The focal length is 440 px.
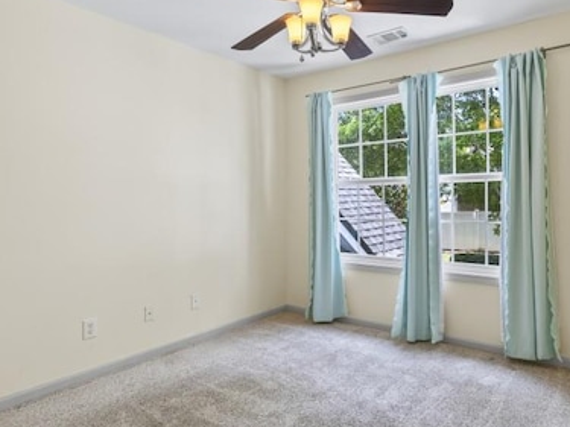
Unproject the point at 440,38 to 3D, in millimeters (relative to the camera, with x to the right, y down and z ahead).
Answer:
(1234, -1386, 3269)

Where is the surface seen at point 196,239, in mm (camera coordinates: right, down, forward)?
(-707, 205, 3800)

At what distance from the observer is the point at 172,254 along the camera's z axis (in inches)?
143

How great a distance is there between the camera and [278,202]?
178 inches

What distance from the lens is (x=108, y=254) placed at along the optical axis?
3.24 metres

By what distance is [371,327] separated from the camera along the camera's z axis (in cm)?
397

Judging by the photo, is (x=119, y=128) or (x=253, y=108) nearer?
(x=119, y=128)

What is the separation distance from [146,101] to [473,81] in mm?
2526

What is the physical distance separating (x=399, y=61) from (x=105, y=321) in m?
3.03

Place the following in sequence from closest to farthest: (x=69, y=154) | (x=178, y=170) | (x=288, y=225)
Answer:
(x=69, y=154), (x=178, y=170), (x=288, y=225)

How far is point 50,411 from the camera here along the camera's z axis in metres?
2.73

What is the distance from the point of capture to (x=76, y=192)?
10.0 feet

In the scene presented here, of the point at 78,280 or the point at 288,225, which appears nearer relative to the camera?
the point at 78,280

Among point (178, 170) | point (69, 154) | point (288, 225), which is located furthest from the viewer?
point (288, 225)

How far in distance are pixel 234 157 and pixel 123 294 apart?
1490 millimetres

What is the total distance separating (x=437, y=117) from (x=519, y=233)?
1.16 m

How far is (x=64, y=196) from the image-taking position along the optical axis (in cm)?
300

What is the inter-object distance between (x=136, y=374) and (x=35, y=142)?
5.39 feet

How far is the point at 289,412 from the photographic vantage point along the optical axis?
2.53 metres

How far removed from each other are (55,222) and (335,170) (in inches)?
92.4

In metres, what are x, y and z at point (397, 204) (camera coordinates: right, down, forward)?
(1.05, -0.09, 3.92)

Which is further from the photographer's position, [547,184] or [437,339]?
[437,339]

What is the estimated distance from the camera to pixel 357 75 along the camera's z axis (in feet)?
12.9
